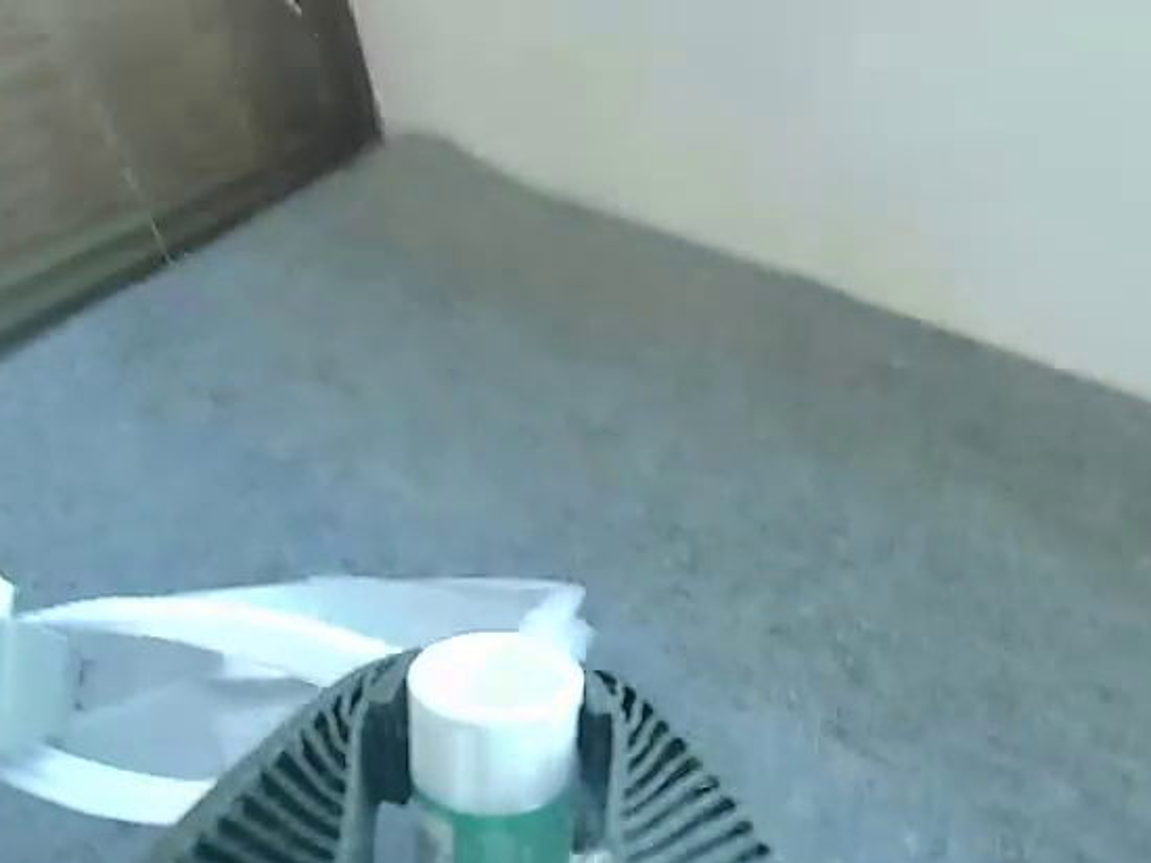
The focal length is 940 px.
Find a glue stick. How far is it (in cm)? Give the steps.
Pixel: (492, 696)
Edges: (415, 819), (572, 819)
Span in the image = 572 - 415 = 157 px
Physical span: about 1.9 cm
Depth = focal length * physical span / span in the image = 940 * 1.9 / 157 = 11.4 cm
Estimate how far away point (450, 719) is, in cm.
10.7
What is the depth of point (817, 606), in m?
0.38
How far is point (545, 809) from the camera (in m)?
0.11
